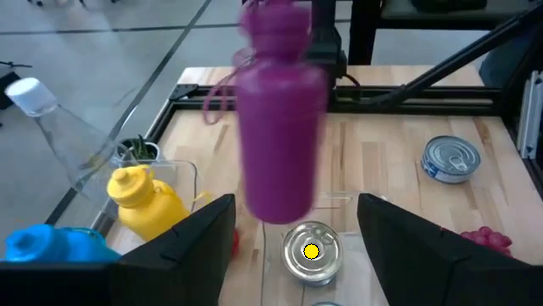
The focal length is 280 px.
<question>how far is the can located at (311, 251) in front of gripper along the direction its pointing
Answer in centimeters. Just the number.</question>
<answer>21.8</answer>
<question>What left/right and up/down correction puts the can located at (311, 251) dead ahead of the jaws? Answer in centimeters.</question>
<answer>4.2 right; 20.0 down</answer>
